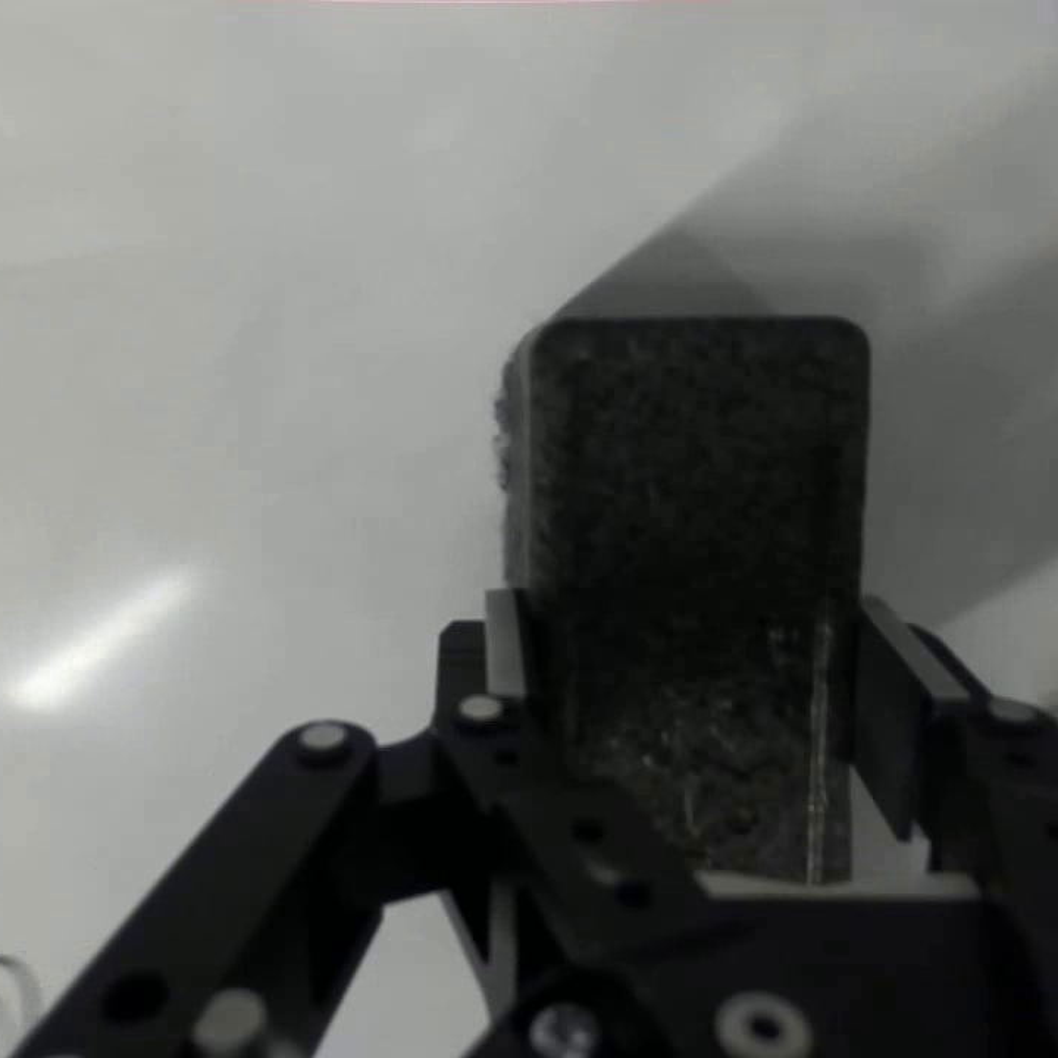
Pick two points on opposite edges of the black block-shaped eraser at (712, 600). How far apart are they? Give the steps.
Physical size ≈ 4.9 cm
Endpoints: (523, 600), (855, 600)
Apparent size = 855 − 523 = 332 px
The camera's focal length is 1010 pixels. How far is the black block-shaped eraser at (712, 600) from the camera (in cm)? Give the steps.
Depth = focal length × physical size ÷ apparent size = 1010 × 4.9 ÷ 332 = 14.9 cm
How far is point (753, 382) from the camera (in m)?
0.145
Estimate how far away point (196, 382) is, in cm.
17.5
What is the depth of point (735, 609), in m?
0.148
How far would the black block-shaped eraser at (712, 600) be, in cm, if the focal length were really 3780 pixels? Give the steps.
Depth = focal length × physical size ÷ apparent size = 3780 × 4.9 ÷ 332 = 55.8 cm
